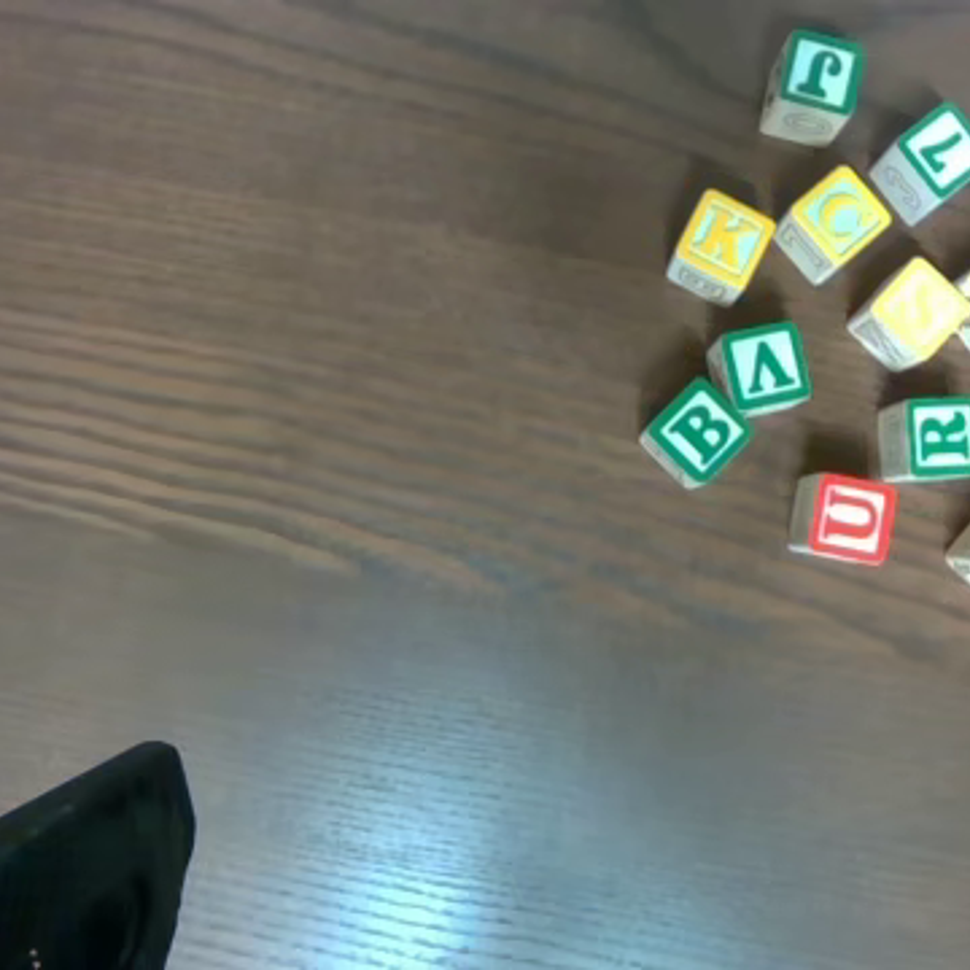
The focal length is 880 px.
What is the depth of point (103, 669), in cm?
33.9
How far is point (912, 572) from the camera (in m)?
0.361
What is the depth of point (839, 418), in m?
0.363
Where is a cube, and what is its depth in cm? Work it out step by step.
Position in the image: (936, 160)
Edges: (906, 134), (955, 192)
Size in the image = sqrt((955 - 906)^2 + (192 - 134)^2) = 76 px
True size ≈ 2.9 cm
Distance = focal length * true size / size in the image = 880 * 2.9 / 76 = 33.6 cm
